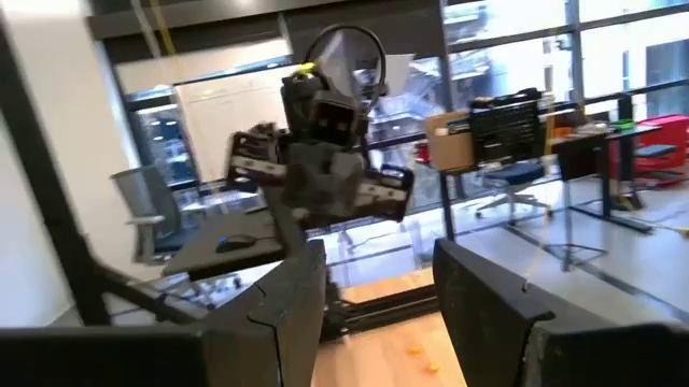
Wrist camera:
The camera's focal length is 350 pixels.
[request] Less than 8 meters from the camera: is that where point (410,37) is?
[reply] Yes.
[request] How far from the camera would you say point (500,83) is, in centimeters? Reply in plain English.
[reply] The camera is separated from point (500,83) by 369.0 centimeters.
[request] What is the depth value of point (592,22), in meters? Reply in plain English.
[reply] Point (592,22) has a depth from the camera of 3.761 meters.
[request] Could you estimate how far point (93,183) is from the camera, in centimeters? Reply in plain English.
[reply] Relative to the camera, point (93,183) sits at a depth of 299.1 centimeters.
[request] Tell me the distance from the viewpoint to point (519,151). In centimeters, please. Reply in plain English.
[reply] Relative to the camera, point (519,151) sits at a depth of 228.7 centimeters.
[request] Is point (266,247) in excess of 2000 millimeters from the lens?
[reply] No.
